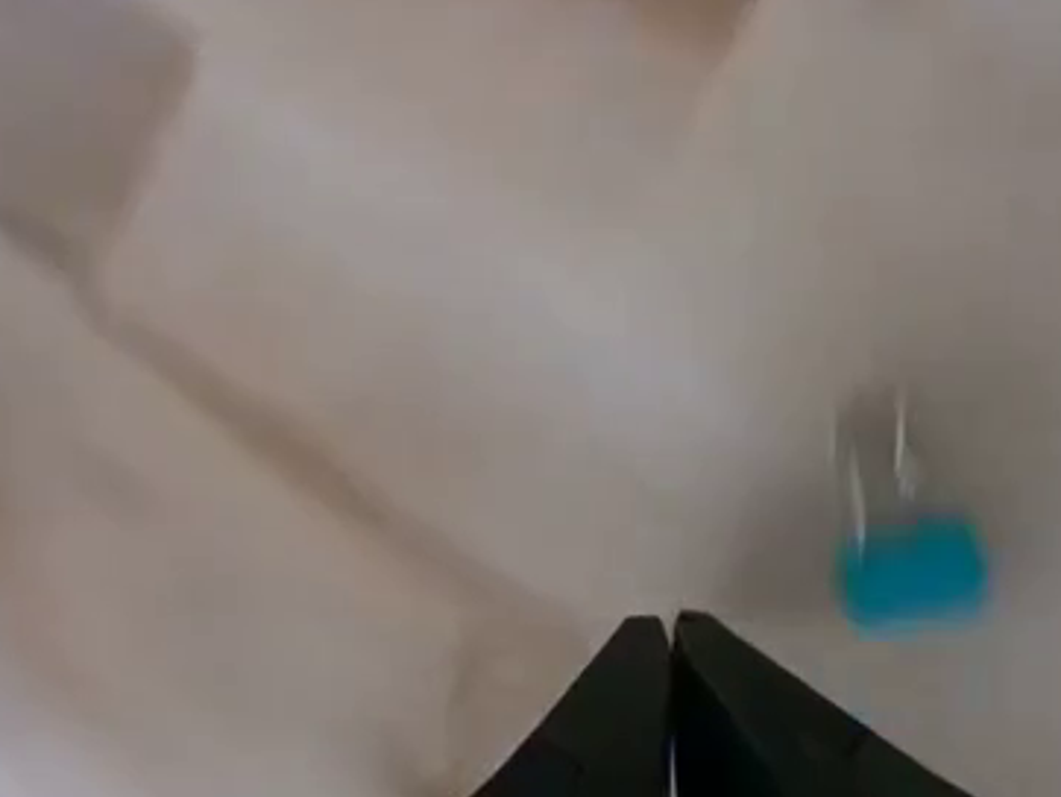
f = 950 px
Q1. For a two-finger grasp, how wide is the small blue eraser at column 912, row 575? [cm] Don't use digits.
A1. One centimetre

